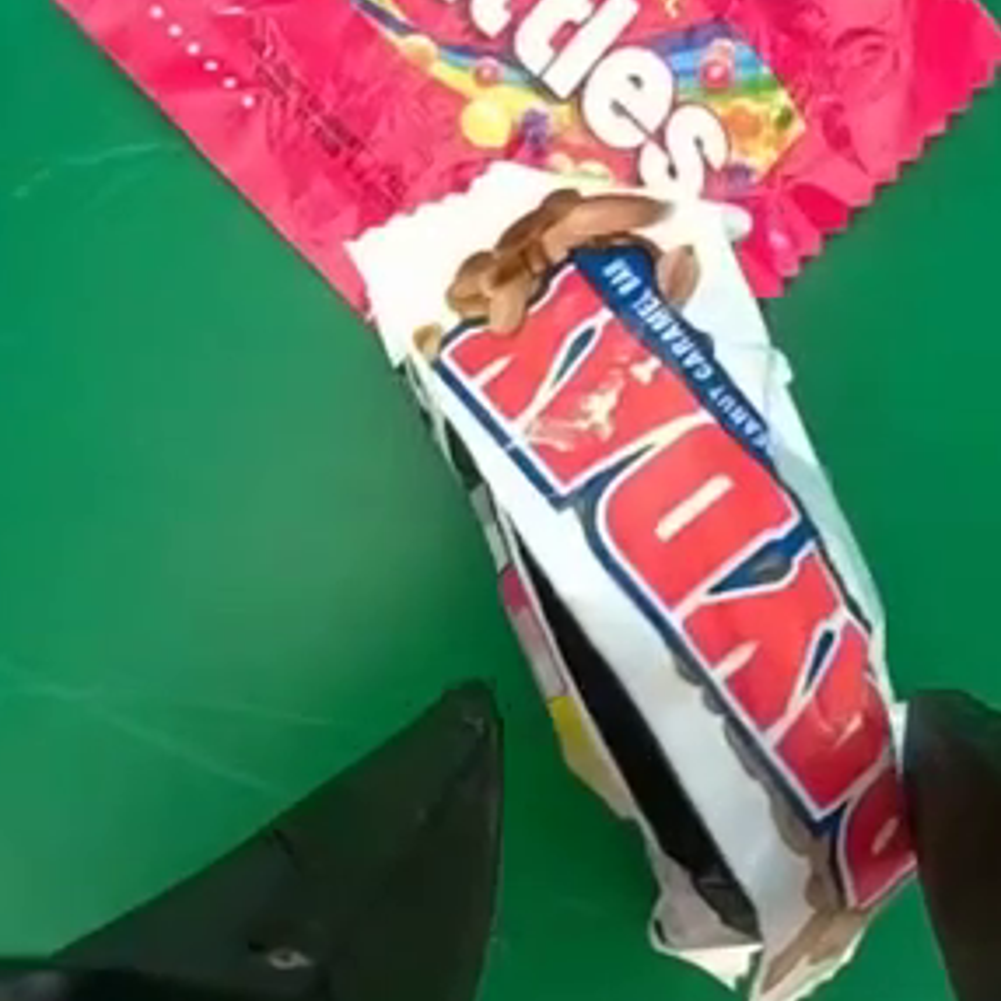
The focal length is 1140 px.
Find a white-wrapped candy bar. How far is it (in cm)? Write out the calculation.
Position in the image: (558, 288)
Edge pixels: (506, 165), (852, 949)
Size in the image = sqrt((852 - 506)^2 + (949 - 165)^2) = 857 px
Real size: about 8.6 cm
Depth = focal length * real size / size in the image = 1140 * 8.6 / 857 = 11.4 cm
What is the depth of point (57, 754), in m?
0.127
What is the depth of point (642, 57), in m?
0.129
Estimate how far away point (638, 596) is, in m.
0.102
